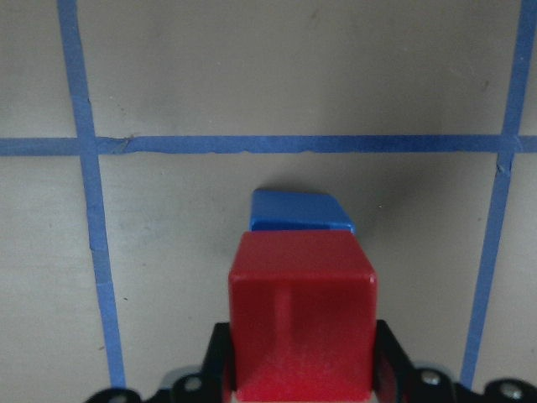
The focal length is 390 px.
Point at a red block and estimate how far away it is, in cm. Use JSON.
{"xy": [303, 285], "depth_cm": 12.6}
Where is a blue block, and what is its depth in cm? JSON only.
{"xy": [277, 210], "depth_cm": 19.3}
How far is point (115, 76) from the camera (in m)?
0.20
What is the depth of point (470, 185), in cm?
22.9
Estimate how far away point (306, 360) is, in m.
0.13
